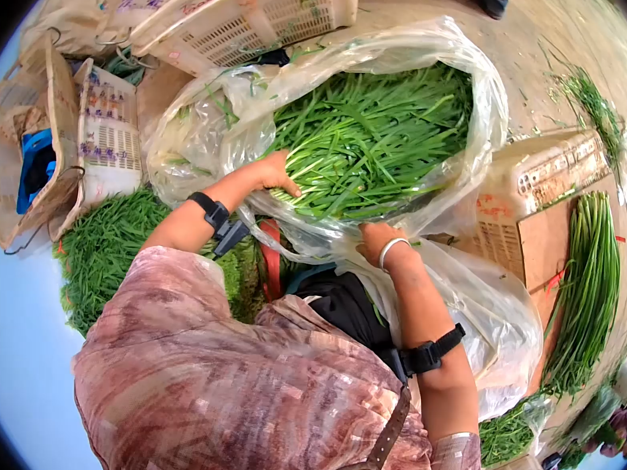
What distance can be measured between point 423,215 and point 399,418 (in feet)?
1.178

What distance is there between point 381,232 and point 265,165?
0.225 metres

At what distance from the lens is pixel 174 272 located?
0.208m

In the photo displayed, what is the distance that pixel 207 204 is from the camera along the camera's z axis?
0.333 meters

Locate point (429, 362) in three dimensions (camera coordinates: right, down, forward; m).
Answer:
(0.138, 0.153, 0.241)

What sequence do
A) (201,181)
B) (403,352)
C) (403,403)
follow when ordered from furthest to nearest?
(201,181)
(403,352)
(403,403)

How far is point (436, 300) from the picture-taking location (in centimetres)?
28.9

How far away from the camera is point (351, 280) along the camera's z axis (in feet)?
1.324

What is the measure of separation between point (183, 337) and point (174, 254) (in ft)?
0.434

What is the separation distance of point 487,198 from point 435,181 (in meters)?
0.118

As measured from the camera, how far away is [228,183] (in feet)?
1.167

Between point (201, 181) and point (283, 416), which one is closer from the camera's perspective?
point (283, 416)

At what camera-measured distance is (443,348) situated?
24.0 cm

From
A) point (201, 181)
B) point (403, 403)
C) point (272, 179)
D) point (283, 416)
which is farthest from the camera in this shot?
point (201, 181)

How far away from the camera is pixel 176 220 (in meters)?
0.292

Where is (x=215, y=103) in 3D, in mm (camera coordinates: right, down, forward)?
(-352, -464, 723)

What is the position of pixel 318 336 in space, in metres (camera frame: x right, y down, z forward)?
(0.004, 0.101, 0.229)

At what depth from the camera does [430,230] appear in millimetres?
440

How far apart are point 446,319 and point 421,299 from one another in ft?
0.150

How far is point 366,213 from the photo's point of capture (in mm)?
514

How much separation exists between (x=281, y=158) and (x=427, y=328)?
0.369 metres

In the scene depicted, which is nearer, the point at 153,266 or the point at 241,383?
the point at 241,383

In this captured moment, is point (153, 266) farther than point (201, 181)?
No
